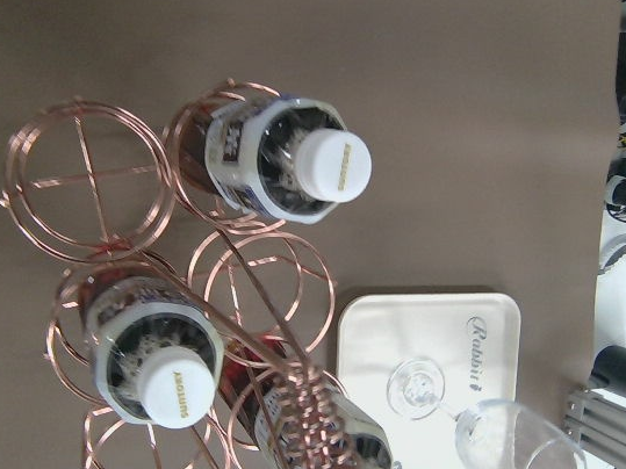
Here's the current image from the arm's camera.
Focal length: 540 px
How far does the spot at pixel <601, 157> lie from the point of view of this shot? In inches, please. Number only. 25.9
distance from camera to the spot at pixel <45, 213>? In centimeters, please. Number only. 45.4
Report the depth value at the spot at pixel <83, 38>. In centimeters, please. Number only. 45.5
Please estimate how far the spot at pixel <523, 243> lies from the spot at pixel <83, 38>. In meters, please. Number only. 0.501
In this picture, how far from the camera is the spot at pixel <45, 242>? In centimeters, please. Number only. 45.6
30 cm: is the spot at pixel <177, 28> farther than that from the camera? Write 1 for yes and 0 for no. 1
